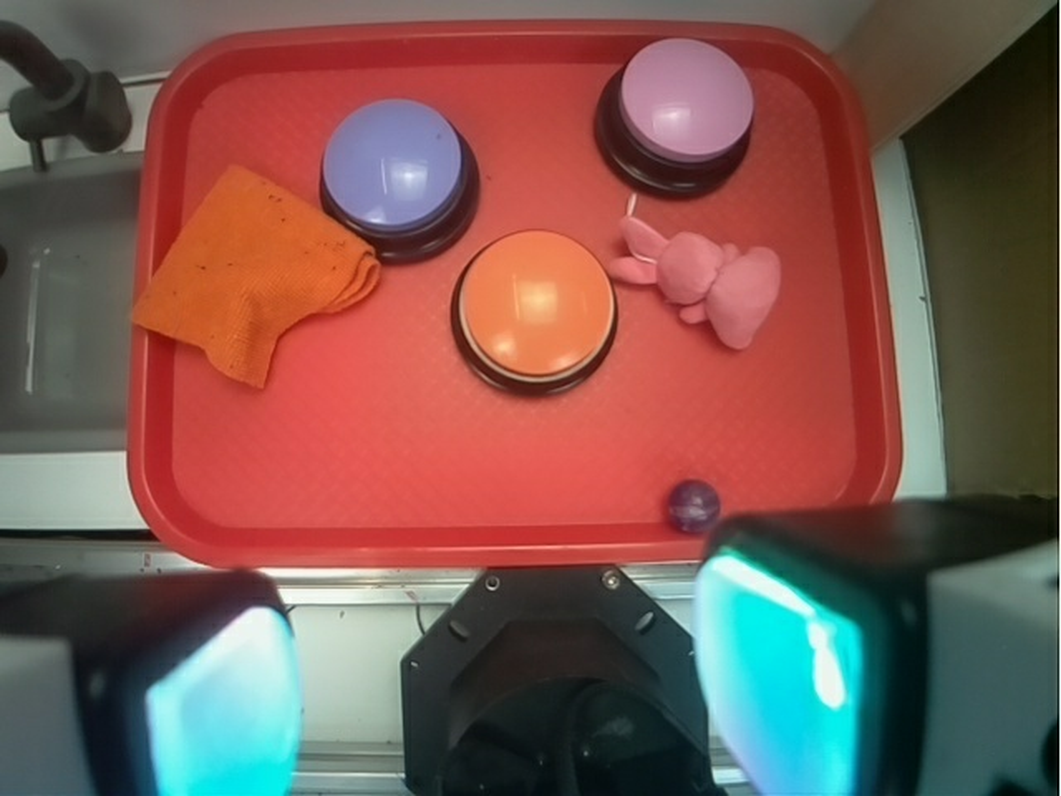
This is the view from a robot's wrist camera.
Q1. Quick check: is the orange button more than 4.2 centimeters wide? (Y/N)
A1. Y.

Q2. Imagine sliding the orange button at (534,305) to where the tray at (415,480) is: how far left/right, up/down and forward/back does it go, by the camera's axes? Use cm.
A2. 6.2 left; 8.7 down; 2.8 forward

